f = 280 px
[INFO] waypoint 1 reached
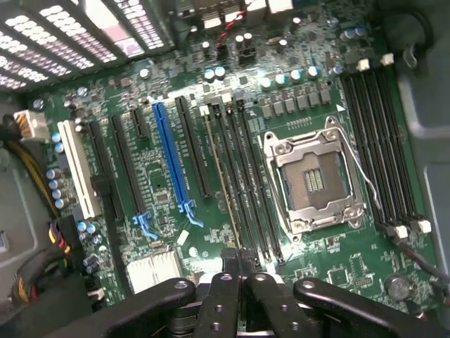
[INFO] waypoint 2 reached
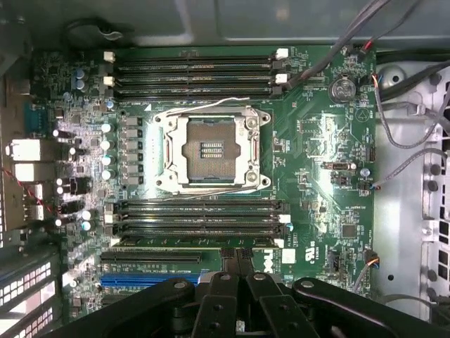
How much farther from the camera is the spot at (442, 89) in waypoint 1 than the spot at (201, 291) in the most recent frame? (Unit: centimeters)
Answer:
10.0
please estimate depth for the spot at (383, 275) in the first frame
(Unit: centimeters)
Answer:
25.2
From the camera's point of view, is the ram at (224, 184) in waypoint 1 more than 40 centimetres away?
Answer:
No.
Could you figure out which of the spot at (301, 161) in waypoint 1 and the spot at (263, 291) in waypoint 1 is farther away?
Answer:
spot at (301, 161) in waypoint 1
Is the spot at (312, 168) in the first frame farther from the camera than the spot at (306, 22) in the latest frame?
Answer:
Yes.
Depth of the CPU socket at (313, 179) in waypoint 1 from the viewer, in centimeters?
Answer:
24.6
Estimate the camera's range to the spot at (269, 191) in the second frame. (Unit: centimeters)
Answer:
24.7
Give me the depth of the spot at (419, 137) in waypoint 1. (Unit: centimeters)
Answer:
23.6
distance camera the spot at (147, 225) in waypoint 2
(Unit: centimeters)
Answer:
24.9
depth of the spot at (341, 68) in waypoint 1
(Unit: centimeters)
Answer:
24.0
